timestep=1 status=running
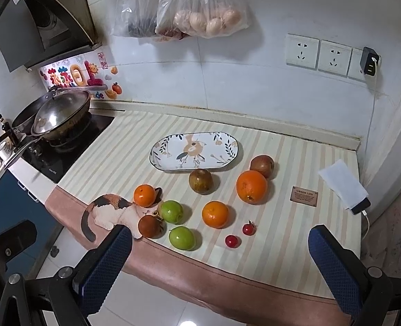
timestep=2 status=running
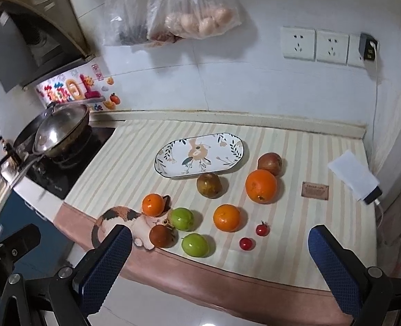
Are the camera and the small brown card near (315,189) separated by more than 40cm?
yes

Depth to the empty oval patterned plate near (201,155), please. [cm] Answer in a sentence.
The depth is 66.4cm.

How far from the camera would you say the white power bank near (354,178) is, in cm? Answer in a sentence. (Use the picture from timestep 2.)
The white power bank near (354,178) sits about 46.4cm away.

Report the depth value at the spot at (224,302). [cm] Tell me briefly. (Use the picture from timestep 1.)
Looks like 37.4cm.

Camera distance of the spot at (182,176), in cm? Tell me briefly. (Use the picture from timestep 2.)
60.9cm.

